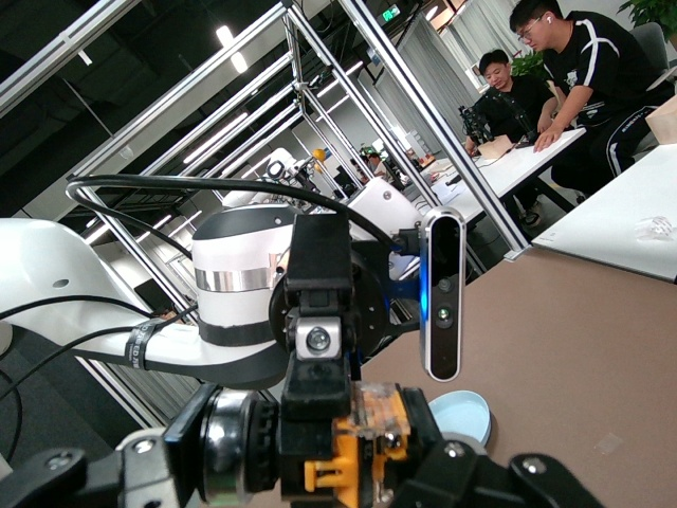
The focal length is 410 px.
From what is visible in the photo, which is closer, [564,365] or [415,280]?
[415,280]

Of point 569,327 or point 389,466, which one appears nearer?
point 389,466

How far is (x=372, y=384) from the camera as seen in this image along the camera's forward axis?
0.482 ft

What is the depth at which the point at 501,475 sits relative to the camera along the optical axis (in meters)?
0.107

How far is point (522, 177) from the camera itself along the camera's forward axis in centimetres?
183.4

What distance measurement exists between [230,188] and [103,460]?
132 millimetres

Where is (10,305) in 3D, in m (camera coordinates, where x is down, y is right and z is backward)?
(0.043, -0.284, -0.348)

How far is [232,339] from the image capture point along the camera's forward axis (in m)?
0.293

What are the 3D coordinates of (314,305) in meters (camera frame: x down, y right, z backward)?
(0.018, -0.009, -0.147)

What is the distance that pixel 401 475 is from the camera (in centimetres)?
12.3

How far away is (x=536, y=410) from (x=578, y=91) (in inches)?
75.92

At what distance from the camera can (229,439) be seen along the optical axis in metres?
0.126

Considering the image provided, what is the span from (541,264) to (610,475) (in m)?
0.615

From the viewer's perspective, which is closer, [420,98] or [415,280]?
[415,280]

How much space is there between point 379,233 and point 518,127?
236.4cm

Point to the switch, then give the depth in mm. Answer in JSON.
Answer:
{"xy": [370, 441], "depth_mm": 122}

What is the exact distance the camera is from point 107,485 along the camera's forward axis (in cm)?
10.1

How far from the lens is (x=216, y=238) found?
0.277m
